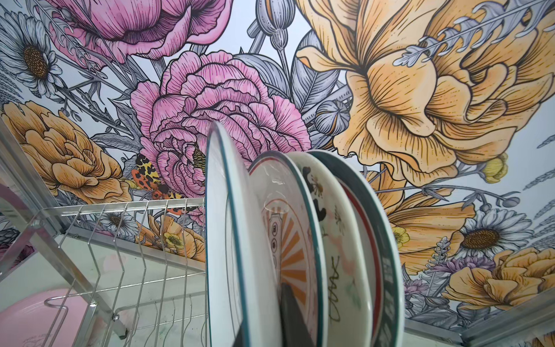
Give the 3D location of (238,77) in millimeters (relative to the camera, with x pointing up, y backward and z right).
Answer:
(147, -287, -50)

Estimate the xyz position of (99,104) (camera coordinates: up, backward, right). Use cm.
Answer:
(13.5, -35.1, -31.1)

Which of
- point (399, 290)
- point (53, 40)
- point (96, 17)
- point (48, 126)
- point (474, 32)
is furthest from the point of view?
point (48, 126)

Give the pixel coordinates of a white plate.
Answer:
[228, 225]

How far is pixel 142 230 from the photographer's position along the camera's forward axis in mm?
546

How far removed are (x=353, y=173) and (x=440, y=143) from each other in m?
0.249

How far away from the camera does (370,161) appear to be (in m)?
0.318

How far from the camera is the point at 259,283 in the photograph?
2.84 inches

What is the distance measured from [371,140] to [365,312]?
261 mm

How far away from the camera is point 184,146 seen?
36.8 cm

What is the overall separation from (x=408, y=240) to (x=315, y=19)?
0.399 meters

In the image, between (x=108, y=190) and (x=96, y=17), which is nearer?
(x=96, y=17)

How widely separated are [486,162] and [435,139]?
0.084 m

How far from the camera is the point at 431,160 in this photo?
29.9 centimetres

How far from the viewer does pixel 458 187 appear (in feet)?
1.028

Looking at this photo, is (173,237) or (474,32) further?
(173,237)

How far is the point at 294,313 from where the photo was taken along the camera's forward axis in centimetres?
7.1

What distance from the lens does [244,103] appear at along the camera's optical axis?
30.4cm
